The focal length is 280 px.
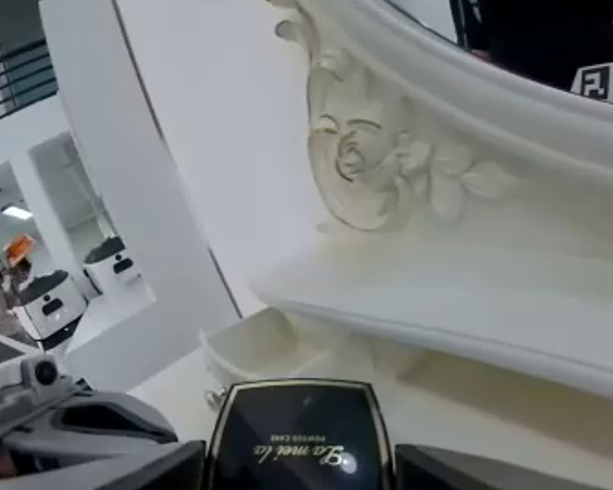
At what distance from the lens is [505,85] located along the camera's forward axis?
0.15m

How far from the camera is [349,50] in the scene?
228 millimetres

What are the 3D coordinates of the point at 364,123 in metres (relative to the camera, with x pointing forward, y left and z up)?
(0.248, -0.051, 0.111)

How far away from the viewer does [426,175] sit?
0.23 meters

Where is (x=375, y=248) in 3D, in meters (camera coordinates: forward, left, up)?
(0.297, -0.074, -0.003)

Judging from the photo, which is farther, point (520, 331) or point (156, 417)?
point (156, 417)

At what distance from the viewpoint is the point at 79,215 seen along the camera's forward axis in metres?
2.56

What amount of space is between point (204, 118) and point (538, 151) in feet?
2.02

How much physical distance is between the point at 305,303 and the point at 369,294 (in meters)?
0.05

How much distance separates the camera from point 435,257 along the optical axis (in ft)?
0.75

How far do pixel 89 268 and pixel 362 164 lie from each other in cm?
227.6

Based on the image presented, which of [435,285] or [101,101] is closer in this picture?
[435,285]

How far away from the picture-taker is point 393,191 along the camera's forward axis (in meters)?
0.26

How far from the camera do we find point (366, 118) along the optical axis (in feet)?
0.81

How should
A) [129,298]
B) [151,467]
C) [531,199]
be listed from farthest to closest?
[129,298], [531,199], [151,467]

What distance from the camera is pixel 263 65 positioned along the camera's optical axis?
0.39 metres

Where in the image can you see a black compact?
[298, 461]

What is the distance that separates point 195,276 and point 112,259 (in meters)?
1.38
